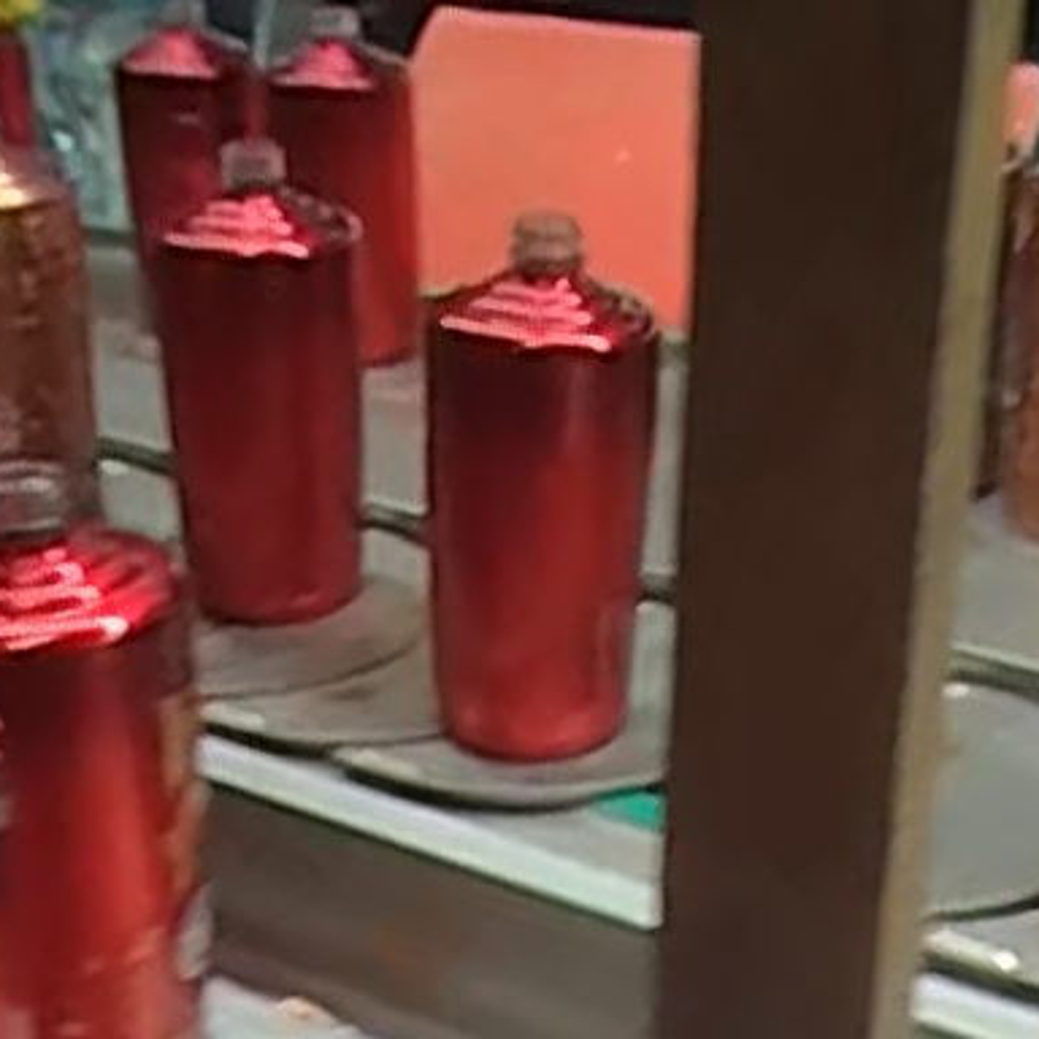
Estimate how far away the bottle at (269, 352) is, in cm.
78.5
